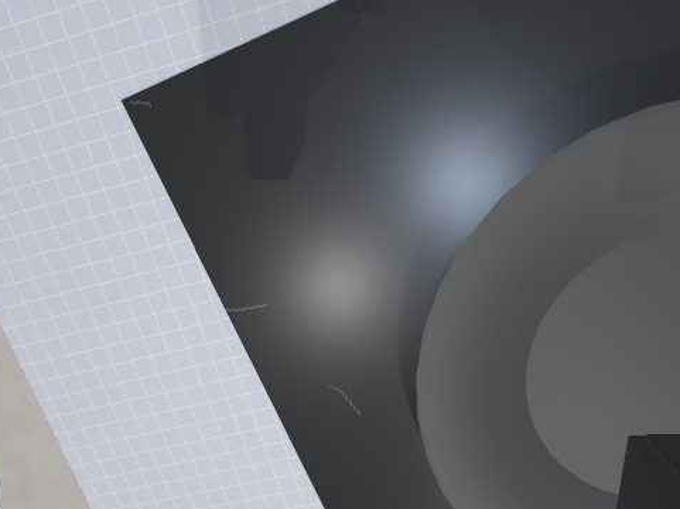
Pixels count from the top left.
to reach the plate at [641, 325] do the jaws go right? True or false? true
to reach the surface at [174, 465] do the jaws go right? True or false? false
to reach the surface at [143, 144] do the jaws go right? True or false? false
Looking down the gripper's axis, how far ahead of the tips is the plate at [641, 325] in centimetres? 12.8cm forward.
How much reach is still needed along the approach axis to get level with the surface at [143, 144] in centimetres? That'd be 14.2cm.
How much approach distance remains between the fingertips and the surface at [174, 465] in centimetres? Close to 14.3cm.
